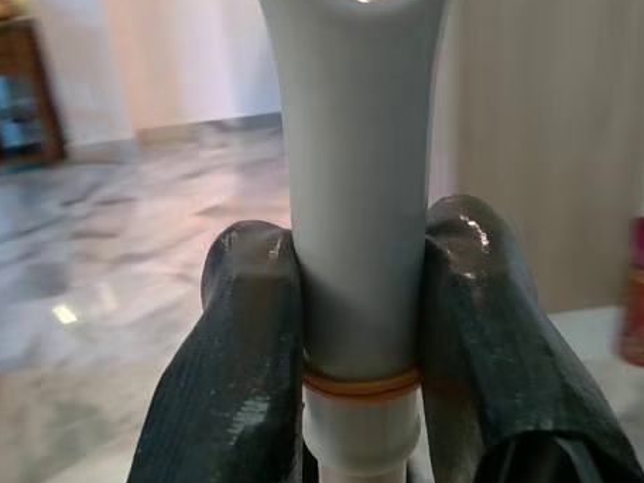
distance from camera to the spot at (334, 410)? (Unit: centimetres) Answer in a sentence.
Measured from the camera, the spot at (334, 410) is 9.5 cm away.
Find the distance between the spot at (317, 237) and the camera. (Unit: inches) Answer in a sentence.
Seen from the camera, the spot at (317, 237) lies at a depth of 3.2 in.
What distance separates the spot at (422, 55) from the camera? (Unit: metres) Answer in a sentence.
Along the camera's viewing axis, the spot at (422, 55) is 0.072 m out.
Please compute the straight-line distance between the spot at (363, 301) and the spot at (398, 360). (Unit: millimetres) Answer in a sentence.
In the real scene, the spot at (363, 301) and the spot at (398, 360) are separated by 13 mm, point to point.
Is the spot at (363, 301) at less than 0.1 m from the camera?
yep
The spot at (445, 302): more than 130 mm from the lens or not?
nope
